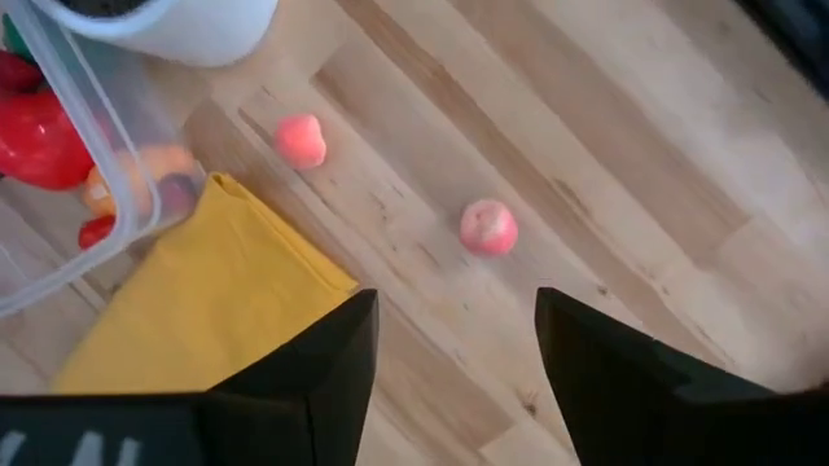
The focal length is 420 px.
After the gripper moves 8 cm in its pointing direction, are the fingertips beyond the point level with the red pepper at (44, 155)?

No

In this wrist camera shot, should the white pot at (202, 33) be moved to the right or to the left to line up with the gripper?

Right

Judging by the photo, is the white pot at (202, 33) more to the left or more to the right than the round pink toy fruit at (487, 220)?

Left

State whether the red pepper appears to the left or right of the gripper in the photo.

Left

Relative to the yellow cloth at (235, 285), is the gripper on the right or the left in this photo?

Right

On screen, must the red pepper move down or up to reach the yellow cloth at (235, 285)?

Down

